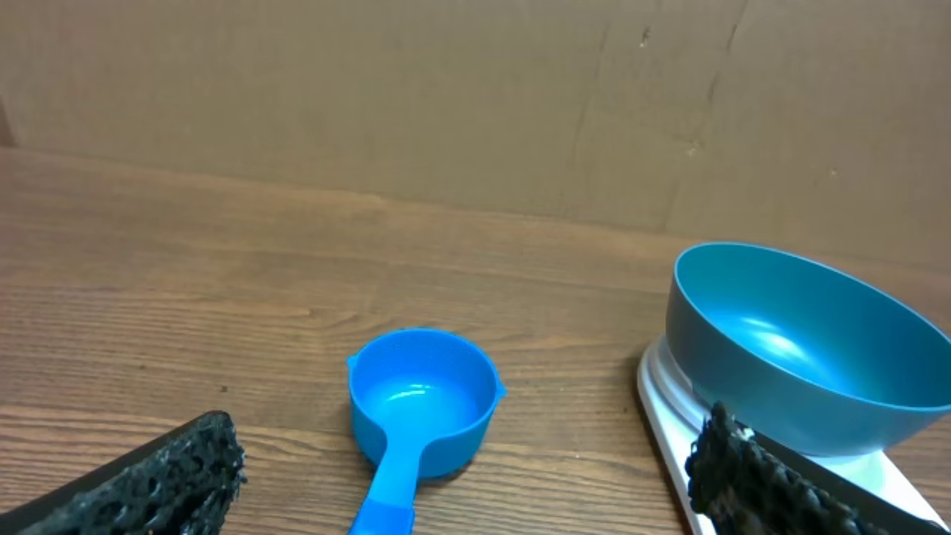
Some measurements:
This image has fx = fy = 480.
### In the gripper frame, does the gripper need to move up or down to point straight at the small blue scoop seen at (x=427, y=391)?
down

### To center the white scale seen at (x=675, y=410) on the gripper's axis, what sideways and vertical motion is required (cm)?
right by 13.1 and down by 15.1

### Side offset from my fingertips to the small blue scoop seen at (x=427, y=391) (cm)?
left by 3.3

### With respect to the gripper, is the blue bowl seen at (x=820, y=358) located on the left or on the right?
right

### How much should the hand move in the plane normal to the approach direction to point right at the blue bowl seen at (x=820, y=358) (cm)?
right by 25.5 and down by 14.4

